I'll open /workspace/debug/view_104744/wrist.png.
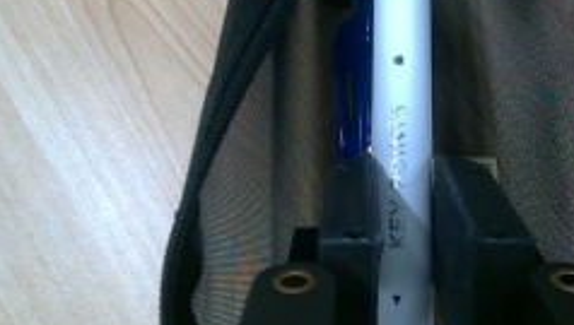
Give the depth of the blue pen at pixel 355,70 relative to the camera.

around 6.6 inches

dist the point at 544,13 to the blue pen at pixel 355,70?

around 2.6 inches

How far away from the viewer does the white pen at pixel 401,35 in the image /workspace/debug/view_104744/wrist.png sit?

around 4.3 inches

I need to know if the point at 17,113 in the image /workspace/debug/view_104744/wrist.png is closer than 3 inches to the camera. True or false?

false

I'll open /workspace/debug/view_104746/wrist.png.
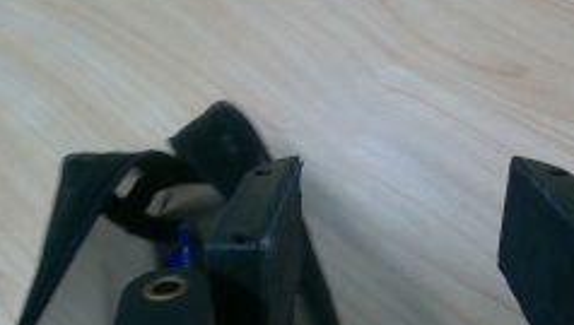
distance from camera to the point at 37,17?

around 12.5 inches

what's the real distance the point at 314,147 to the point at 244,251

around 6.5 inches

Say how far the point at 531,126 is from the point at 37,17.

around 10.8 inches

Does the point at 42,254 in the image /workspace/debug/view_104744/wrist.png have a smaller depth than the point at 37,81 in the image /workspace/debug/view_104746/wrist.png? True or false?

true

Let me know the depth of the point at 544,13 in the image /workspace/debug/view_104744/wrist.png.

around 6.5 inches

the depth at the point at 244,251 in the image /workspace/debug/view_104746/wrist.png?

around 3.0 inches

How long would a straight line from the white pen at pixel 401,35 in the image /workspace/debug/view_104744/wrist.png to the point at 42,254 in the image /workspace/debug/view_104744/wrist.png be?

around 5.1 inches

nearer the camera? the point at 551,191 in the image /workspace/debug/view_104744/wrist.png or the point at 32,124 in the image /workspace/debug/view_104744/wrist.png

the point at 551,191 in the image /workspace/debug/view_104744/wrist.png

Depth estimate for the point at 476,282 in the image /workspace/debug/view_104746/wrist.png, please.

around 7.6 inches

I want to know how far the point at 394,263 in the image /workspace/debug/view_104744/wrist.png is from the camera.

around 3.7 inches

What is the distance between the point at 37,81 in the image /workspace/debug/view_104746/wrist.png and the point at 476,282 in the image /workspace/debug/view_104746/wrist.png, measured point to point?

around 9.6 inches

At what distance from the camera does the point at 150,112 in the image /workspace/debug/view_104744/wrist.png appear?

around 7.0 inches

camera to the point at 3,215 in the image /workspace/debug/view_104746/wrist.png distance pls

around 10.0 inches

